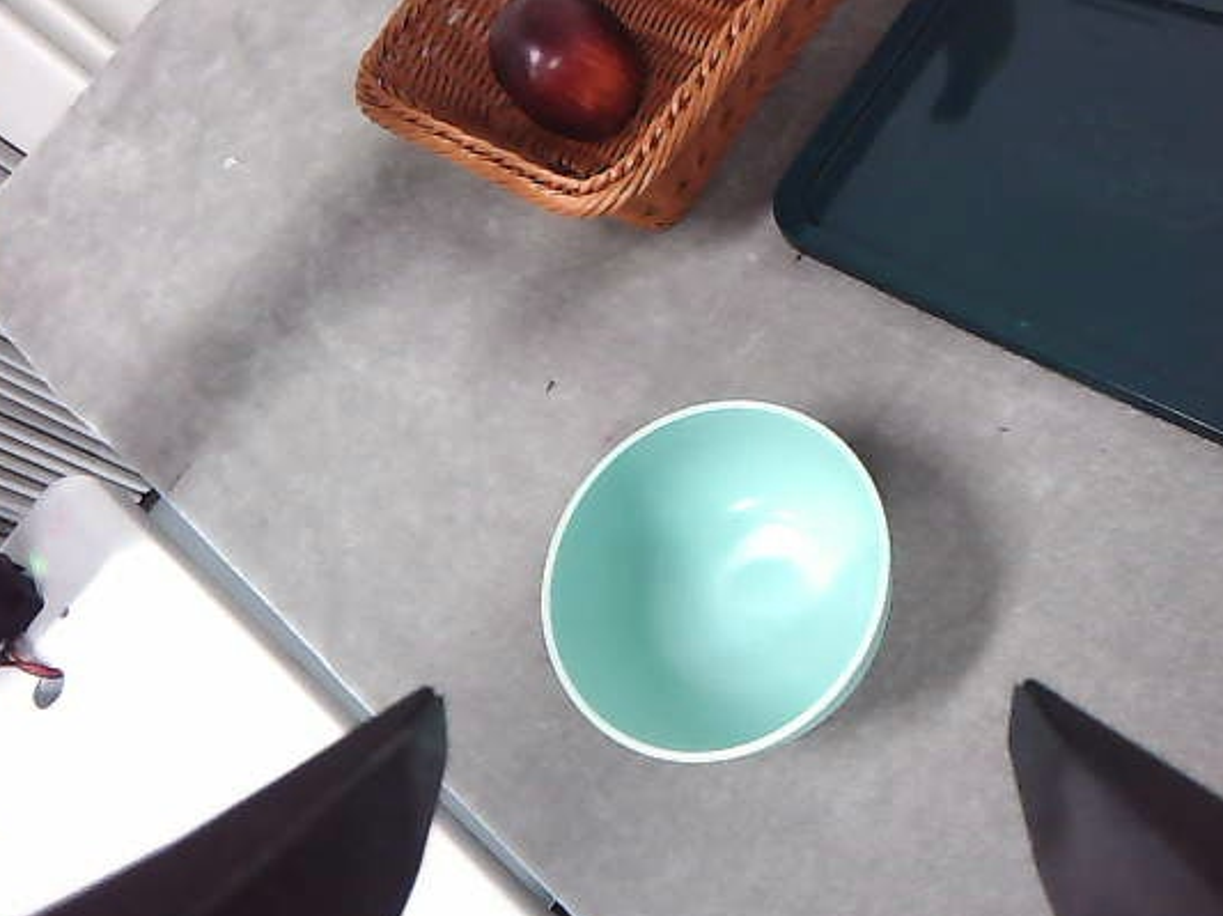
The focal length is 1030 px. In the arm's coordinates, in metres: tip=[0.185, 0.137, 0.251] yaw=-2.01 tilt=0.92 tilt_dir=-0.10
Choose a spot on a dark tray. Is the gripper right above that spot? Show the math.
Dark tray: at (1159, 184)
Where the gripper would land: (1030, 899)
Offset right in the image ~ 0.079 m
Offset up in the image ~ 0.239 m
Image right, in the arm's axes = (cos(yaw), sin(yaw)) = (cos(-2.01), sin(-2.01)) = (-0.425, -0.905)
Image up, in the arm's axes = (-sin(yaw), cos(yaw)) = (0.905, -0.425)
Move = offset right * image right + offset up * image up = 0.079 * (-0.425, -0.905) + 0.239 * (0.905, -0.425) = (0.183, -0.173) m
Goal = tip + move = (0.185, 0.137) + (0.183, -0.173) = (0.368, -0.036) m
Distance to move = sqrt(0.183**2 + (-0.173)**2) = 0.252 m
Lined up (within 0.02 m)? 0.252 >= 0.02, so no
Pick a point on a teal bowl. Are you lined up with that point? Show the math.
Teal bowl: at (721, 554)
Where the gripper would land: (1030, 899)
Offset right in the image ~ -0.096 m
Offset up in the image ~ 0.122 m
Image right, in the arm's axes = (cos(yaw), sin(yaw)) = (cos(-2.01), sin(-2.01)) = (-0.425, -0.905)
Image up, in the arm's axes = (-sin(yaw), cos(yaw)) = (0.905, -0.425)
Move = offset right * image right + offset up * image up = -0.096 * (-0.425, -0.905) + 0.122 * (0.905, -0.425) = (0.151, 0.035) m
Goal = tip + move = (0.185, 0.137) + (0.151, 0.035) = (0.336, 0.172) m
Distance to move = sqrt(0.151**2 + 0.035**2) = 0.155 m
Lined up (within 0.02 m)? 0.155 >= 0.02, so no
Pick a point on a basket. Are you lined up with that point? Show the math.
Basket: at (717, 53)
Where the gripper would land: (1030, 899)
Offset right in the image ~ -0.069 m
Offset up in the image ~ 0.300 m
Image right, in the arm's axes = (cos(yaw), sin(yaw)) = (cos(-2.01), sin(-2.01)) = (-0.425, -0.905)
Image up, in the arm's axes = (-sin(yaw), cos(yaw)) = (0.905, -0.425)
Move = offset right * image right + offset up * image up = -0.069 * (-0.425, -0.905) + 0.300 * (0.905, -0.425) = (0.301, -0.065) m
Goal = tip + move = (0.185, 0.137) + (0.301, -0.065) = (0.486, 0.072) m
Distance to move = sqrt(0.301**2 + (-0.065)**2) = 0.308 m
Lined up (within 0.02 m)? 0.308 >= 0.02, so no
